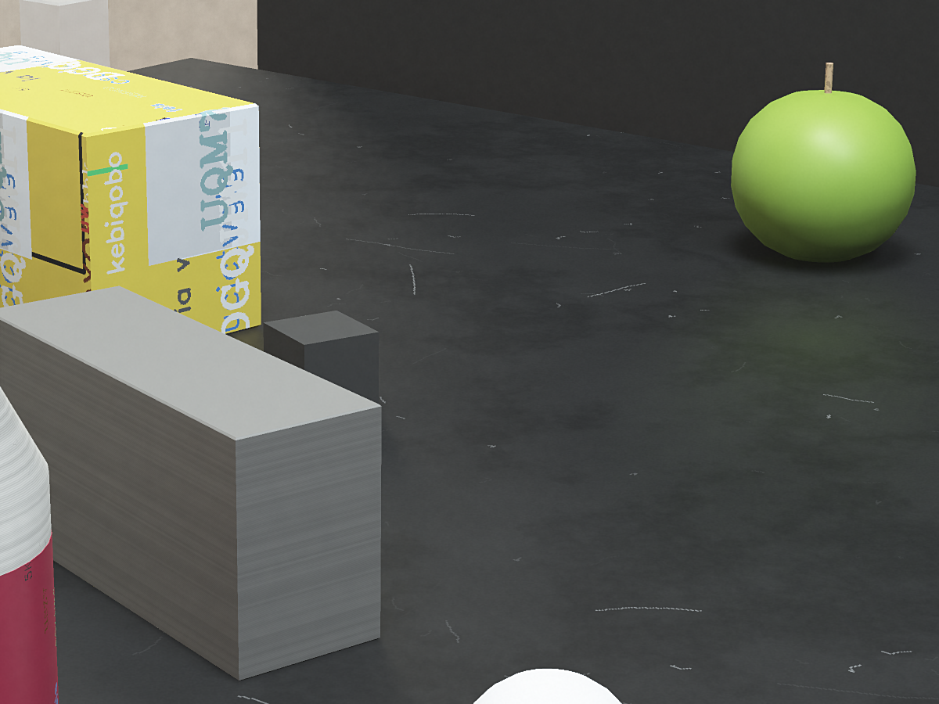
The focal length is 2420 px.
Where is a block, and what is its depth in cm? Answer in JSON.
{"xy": [201, 478], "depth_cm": 51.0}
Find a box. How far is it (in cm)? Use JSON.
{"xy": [127, 189], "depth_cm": 70.3}
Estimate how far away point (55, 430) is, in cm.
56.0
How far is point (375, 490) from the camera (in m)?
0.523
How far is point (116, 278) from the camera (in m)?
0.707
